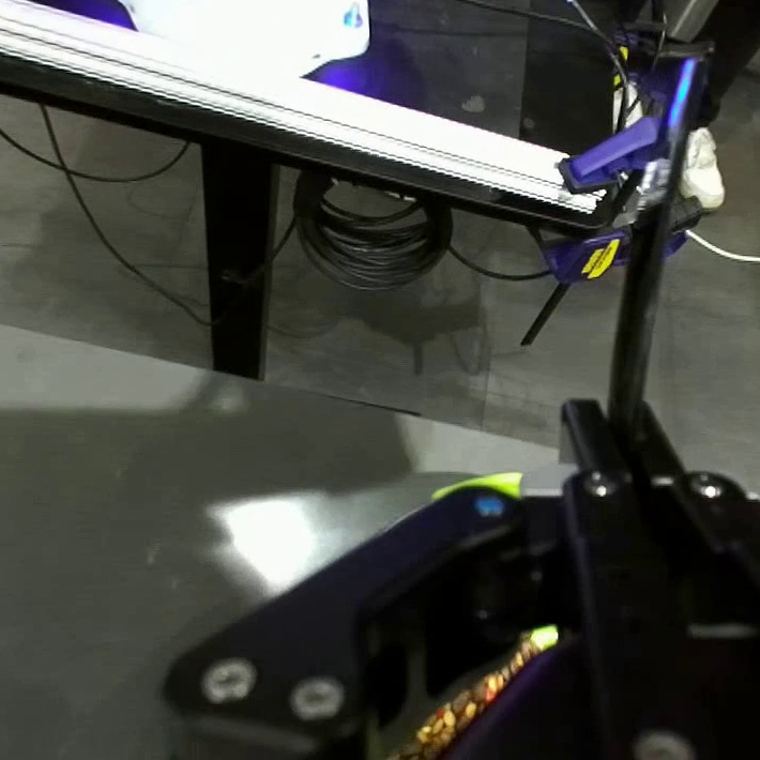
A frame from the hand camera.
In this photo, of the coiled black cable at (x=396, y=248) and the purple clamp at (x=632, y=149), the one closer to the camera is the purple clamp.
